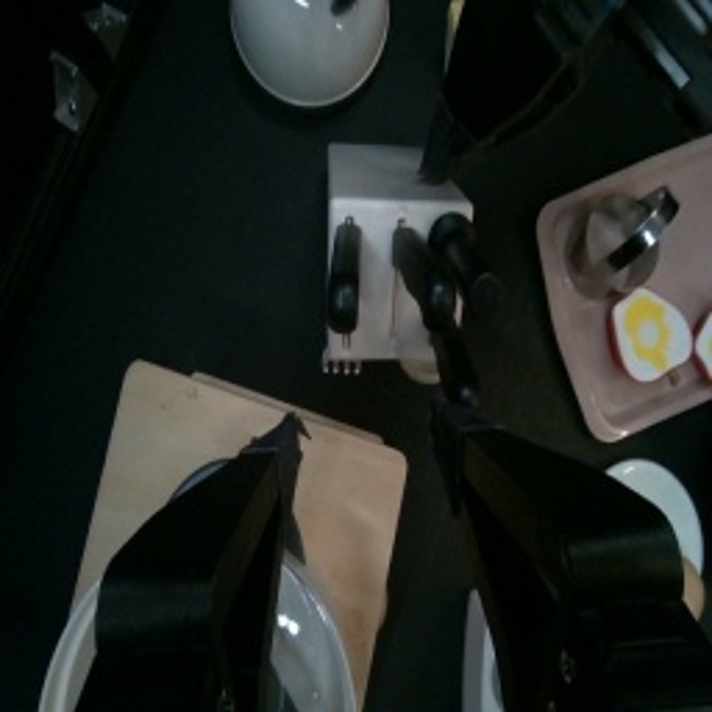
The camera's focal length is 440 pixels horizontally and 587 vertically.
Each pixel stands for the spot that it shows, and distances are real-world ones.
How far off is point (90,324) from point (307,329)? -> approximately 16.0 centimetres
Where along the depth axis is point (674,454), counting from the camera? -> approximately 33.2 centimetres
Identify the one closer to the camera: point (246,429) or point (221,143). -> point (246,429)
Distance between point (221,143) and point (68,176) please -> approximately 11.0 centimetres
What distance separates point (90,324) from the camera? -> approximately 32.0 centimetres
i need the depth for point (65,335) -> approximately 31.9 centimetres
